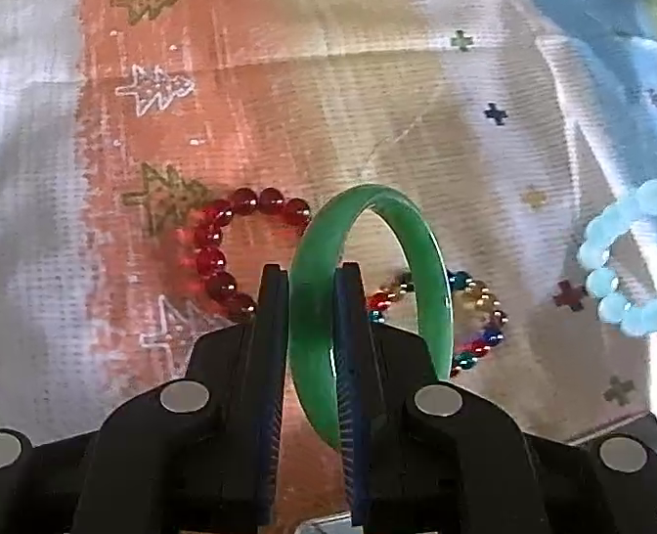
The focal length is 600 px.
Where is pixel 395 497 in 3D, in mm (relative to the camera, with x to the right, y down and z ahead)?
(8, 30, 73)

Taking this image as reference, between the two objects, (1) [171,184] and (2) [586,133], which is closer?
(1) [171,184]

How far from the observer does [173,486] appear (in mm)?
72

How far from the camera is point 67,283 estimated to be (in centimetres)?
25.0

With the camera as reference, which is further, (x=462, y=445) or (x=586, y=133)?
(x=586, y=133)

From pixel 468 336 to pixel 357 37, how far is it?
0.617 feet

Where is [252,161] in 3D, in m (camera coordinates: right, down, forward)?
(-0.038, -0.053, 0.300)

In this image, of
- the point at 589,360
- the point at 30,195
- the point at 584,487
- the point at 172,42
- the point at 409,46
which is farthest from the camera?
the point at 409,46

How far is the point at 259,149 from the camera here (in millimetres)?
303

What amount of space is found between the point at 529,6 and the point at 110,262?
32.9 centimetres

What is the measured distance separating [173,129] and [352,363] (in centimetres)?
23.7

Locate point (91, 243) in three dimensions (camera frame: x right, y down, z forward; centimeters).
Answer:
(-10.8, -0.8, 26.1)

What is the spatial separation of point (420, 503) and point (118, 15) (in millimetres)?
334

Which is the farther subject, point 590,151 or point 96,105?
point 590,151

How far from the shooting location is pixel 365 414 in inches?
3.24

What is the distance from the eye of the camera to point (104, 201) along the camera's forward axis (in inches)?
10.65

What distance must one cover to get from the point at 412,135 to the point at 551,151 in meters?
0.087

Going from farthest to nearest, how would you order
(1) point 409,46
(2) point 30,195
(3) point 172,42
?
(1) point 409,46 → (3) point 172,42 → (2) point 30,195

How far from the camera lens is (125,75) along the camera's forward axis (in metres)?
0.304

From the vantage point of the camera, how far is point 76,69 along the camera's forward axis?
0.298 meters

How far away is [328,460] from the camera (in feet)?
0.809

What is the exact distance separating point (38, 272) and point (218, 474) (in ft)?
0.687

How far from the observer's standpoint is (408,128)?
323 mm
